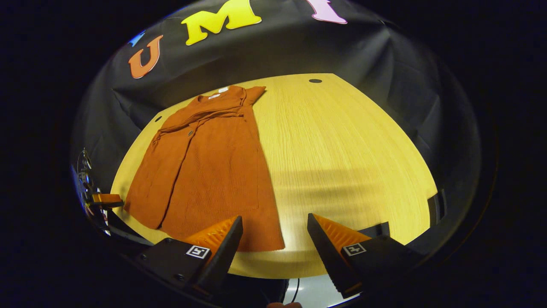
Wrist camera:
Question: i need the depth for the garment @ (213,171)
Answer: Maybe 249 millimetres.

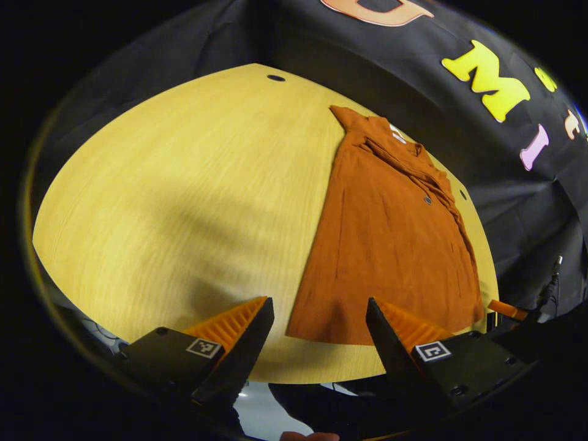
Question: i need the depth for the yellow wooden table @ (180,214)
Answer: Maybe 144 millimetres.

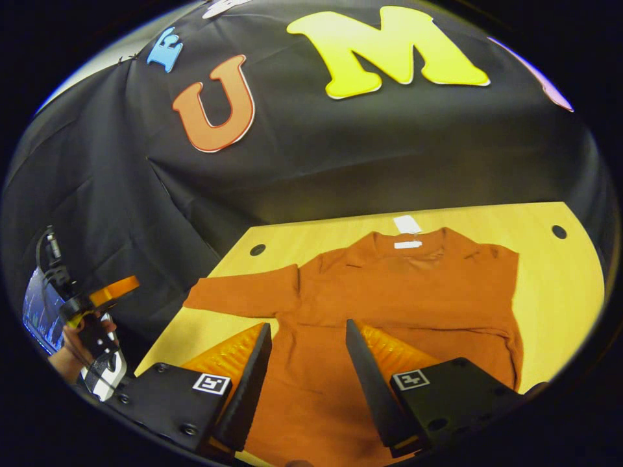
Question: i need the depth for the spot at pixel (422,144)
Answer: Maybe 367 millimetres.

